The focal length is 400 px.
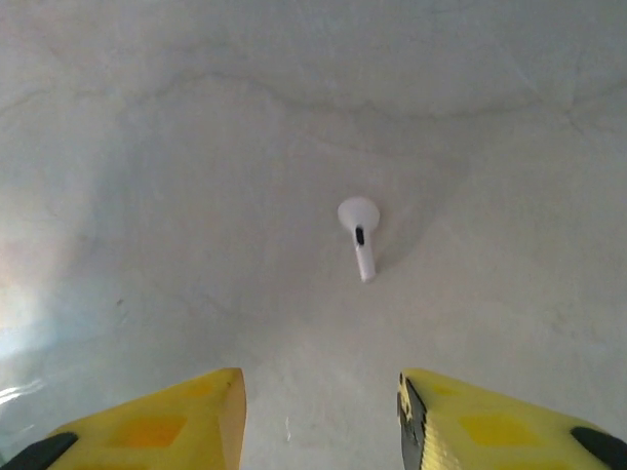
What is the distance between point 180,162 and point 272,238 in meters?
0.070

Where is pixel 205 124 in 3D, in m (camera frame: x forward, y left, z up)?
(0.203, 0.054, 0.055)

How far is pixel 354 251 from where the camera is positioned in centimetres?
16.8

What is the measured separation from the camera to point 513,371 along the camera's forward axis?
14.1cm

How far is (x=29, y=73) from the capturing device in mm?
276

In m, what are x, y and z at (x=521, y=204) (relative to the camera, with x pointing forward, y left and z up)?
(0.137, -0.071, 0.010)

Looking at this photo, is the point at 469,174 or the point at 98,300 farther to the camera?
the point at 98,300

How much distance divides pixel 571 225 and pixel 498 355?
5.1cm

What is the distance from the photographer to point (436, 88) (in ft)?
0.488

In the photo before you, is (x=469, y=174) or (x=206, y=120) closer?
(x=469, y=174)

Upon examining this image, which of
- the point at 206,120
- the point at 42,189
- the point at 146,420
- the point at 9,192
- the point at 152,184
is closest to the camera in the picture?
the point at 146,420

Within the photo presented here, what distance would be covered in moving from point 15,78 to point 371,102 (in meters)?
0.271

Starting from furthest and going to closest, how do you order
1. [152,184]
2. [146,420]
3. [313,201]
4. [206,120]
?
[152,184], [206,120], [313,201], [146,420]

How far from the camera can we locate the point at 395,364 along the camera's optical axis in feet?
0.530

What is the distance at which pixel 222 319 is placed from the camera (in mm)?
204

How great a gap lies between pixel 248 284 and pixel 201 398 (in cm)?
12.1

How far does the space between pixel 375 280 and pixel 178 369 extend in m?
0.128

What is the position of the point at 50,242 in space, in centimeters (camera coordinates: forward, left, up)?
(27.4, 18.0, -0.5)

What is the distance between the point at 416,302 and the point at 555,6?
111 mm

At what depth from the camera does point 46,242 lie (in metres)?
0.276

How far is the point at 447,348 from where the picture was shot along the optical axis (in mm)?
151

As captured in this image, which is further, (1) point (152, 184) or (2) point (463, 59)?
(1) point (152, 184)

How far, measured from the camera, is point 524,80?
0.443 feet
